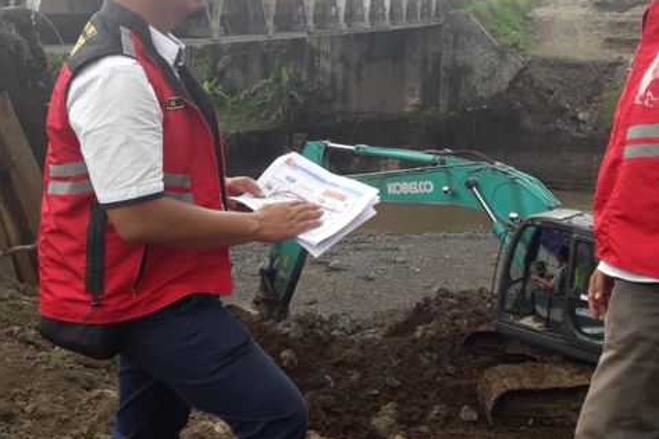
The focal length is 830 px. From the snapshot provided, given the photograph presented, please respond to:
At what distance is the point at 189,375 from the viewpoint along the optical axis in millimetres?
2131

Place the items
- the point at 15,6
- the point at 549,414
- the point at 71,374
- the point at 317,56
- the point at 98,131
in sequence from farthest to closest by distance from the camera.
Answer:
the point at 317,56
the point at 15,6
the point at 549,414
the point at 71,374
the point at 98,131

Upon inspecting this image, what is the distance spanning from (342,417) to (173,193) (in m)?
4.81

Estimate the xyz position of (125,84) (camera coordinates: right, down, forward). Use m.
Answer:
(-0.48, -0.32, 1.97)

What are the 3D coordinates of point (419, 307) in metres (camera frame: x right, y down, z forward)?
(1.01, 0.99, 9.28)

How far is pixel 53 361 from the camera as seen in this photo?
4.39m

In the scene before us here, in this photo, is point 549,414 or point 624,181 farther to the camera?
point 549,414

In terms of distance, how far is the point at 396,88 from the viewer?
2640 centimetres

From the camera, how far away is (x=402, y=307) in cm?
1120

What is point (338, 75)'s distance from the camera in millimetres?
25839

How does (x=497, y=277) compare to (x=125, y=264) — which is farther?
(x=497, y=277)

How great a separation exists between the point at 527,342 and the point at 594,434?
4647 mm

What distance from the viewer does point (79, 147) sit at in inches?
82.6

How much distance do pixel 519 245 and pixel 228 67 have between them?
20.2 m

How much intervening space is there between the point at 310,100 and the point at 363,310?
48.3ft

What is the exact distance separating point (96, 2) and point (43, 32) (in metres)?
1.77

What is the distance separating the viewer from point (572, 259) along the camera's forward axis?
610 centimetres

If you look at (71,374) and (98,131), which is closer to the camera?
(98,131)

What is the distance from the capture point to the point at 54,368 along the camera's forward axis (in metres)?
4.29

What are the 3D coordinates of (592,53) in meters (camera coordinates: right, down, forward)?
(8.48, -5.34, 25.90)

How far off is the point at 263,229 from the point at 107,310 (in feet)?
1.42

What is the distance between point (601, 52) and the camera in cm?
2610

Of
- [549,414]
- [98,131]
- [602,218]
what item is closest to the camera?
[98,131]
